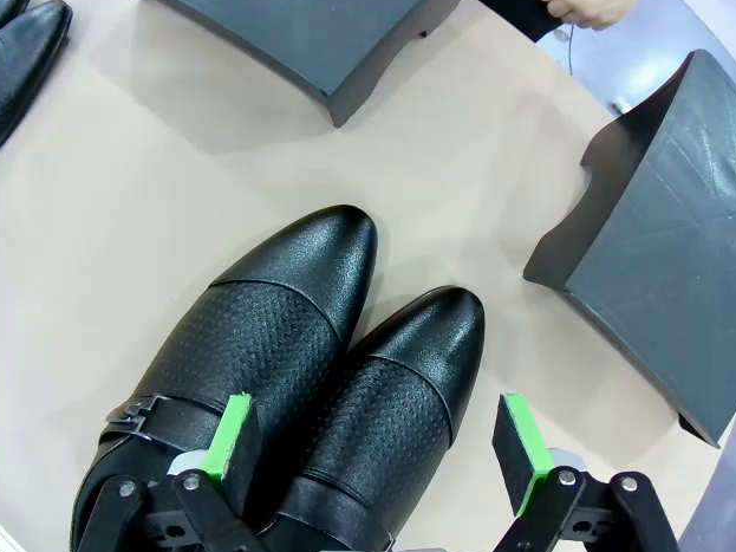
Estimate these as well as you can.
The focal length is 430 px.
From the viewpoint of this shot, is point column 711, row 116 under 47 cm away? Write 1 for yes and 0 for no.

1

From the viewpoint of this shot, is point column 228, row 28 under 9.3 cm away? Write 1 for yes and 0 for no.

0

From the viewpoint of this shot, is point column 295, row 65 under 10 cm away? Write 1 for yes and 0 for no.

0

From the viewpoint of this shot, is point column 186, row 333 under 30 cm away? Write 1 for yes and 0 for no.

1

From the viewpoint of this shot, is point column 312, row 387 under 14 cm away? Write 1 for yes and 0 for no.

0

